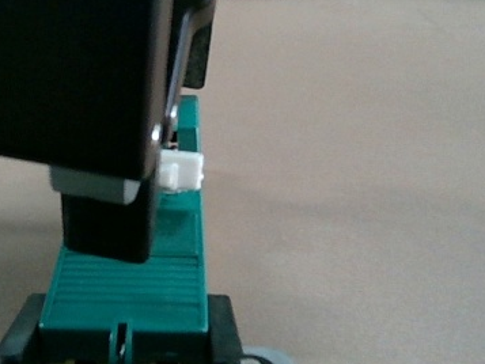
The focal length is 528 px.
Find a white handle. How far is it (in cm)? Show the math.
Pixel: (179, 173)
Edges: (180, 151), (180, 190)
Apparent size = 190 - 151 = 39 px
True size ≈ 1.1 cm
Distance from the camera = focal length × true size / apparent size = 528 × 1.1 / 39 = 14.9 cm
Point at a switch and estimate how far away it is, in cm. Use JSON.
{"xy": [128, 286], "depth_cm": 14.2}
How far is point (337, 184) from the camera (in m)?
0.24
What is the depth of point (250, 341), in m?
0.16
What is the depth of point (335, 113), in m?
0.30
